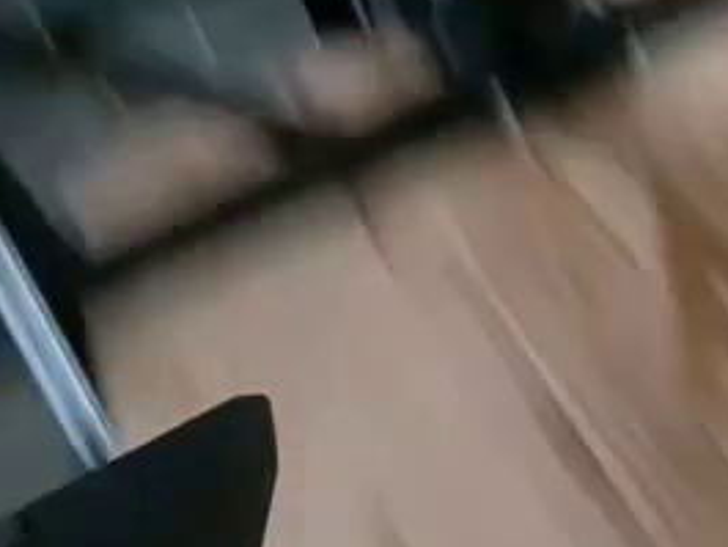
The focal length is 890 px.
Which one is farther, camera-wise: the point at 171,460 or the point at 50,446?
the point at 50,446

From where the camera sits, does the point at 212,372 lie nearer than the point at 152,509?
no

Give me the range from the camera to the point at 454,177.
60.3 cm

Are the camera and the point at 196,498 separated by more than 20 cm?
no

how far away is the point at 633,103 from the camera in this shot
59.3 cm

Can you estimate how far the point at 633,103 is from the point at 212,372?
32.6 cm

